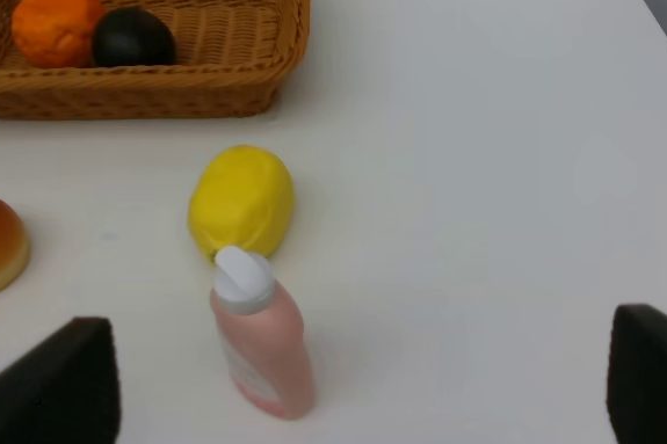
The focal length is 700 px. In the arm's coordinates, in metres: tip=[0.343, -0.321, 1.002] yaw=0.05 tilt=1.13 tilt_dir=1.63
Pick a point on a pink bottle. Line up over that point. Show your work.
Pink bottle: pixel (259, 317)
Going straight down, the gripper lands: below the image
Error right in the image ≈ -0.037 m
Error up in the image ≈ 0.113 m
Image right, in the arm's axes = (cos(yaw), sin(yaw)) = (cos(0.05), sin(0.05)) = (0.999, 0.050)
Image up, in the arm's axes = (-sin(yaw), cos(yaw)) = (-0.050, 0.999)
Move = error right × image right + error up × image up = -0.037 × (0.999, 0.050) + 0.113 × (-0.050, 0.999) = (-0.043, 0.111) m
Target = tip + move = (0.343, -0.321) + (-0.043, 0.111) = (0.300, -0.210) m
Length of the move = √((-0.043)² + 0.111²) = 0.119 m
Lined up already (within 0.02 m)? 0.119 ≥ 0.02, so no
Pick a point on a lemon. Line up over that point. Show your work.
Lemon: pixel (243, 197)
Going straight down, the gripper lands: below the image
Error right in the image ≈ -0.057 m
Error up in the image ≈ 0.225 m
Image right, in the arm's axes = (cos(yaw), sin(yaw)) = (cos(0.05), sin(0.05)) = (0.999, 0.050)
Image up, in the arm's axes = (-sin(yaw), cos(yaw)) = (-0.050, 0.999)
Move = error right × image right + error up × image up = -0.057 × (0.999, 0.050) + 0.225 × (-0.050, 0.999) = (-0.068, 0.222) m
Target = tip + move = (0.343, -0.321) + (-0.068, 0.222) = (0.275, -0.099) m
Length of the move = √((-0.068)² + 0.222²) = 0.232 m
Lined up already (within 0.02 m)? 0.232 ≥ 0.02, so no
